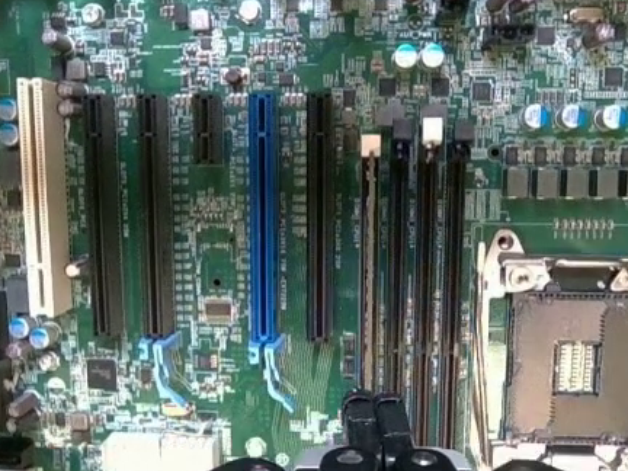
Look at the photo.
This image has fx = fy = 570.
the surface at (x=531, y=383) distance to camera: 21.0 centimetres
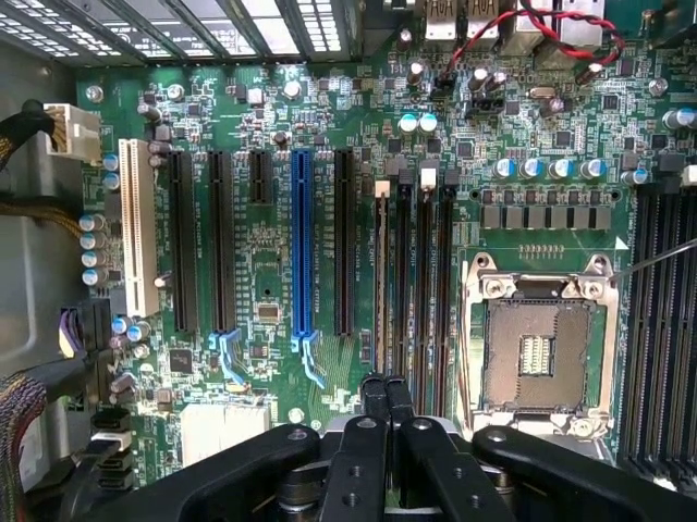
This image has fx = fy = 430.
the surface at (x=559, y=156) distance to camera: 20.3 centimetres
